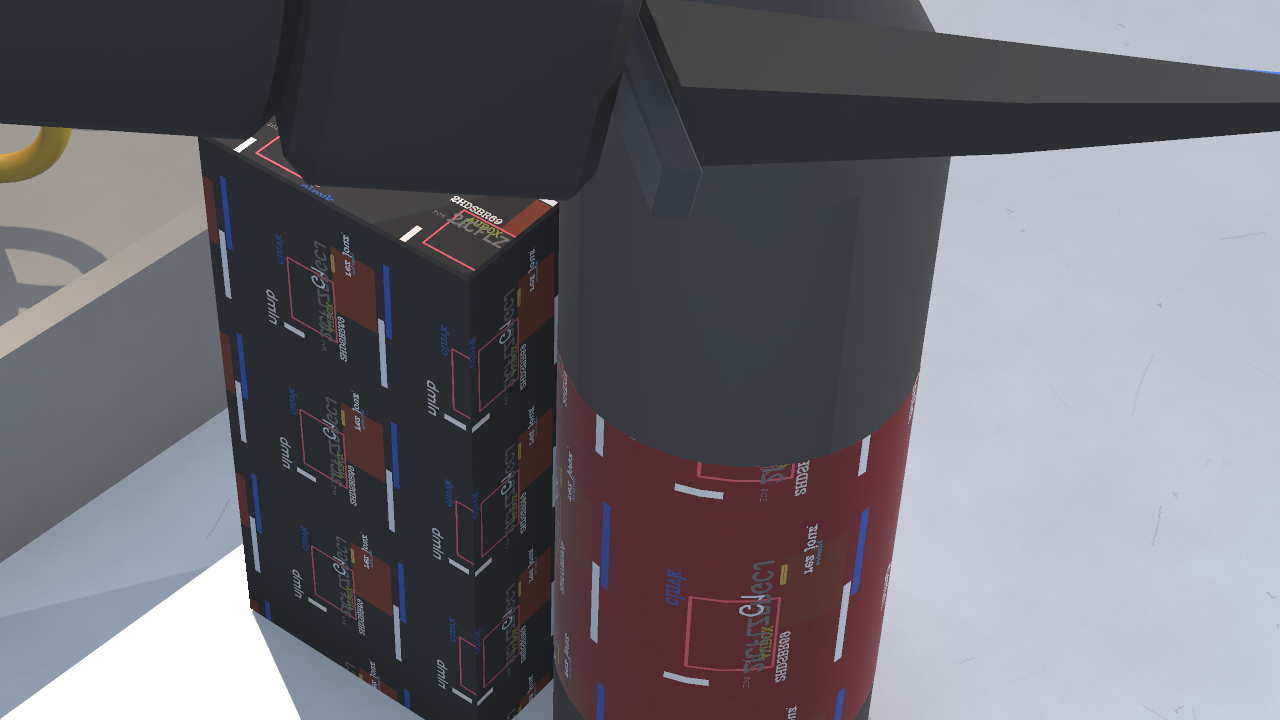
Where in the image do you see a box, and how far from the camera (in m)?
(392, 424), 0.651 m

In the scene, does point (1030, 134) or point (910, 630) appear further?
point (910, 630)

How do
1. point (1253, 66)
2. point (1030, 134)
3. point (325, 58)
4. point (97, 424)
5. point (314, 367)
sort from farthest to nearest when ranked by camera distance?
point (1253, 66) → point (97, 424) → point (314, 367) → point (1030, 134) → point (325, 58)

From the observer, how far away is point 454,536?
0.662 m

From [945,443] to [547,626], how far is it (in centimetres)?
16.3

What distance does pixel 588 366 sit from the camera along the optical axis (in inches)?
23.34

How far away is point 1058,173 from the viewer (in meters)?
0.914

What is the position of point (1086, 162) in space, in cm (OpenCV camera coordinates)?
(16.0, -7.1, 91.9)

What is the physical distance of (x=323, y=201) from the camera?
2.018 feet

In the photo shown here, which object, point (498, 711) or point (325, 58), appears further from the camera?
point (498, 711)

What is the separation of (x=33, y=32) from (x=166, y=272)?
1.325 ft

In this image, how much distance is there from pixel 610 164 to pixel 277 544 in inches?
8.75

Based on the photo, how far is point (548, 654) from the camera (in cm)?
72.9

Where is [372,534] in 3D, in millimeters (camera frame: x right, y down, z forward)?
(-72, 47, 687)

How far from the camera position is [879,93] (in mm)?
387

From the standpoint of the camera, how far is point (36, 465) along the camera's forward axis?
0.756 m

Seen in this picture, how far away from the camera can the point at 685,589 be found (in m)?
0.619

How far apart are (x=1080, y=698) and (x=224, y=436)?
0.906 ft
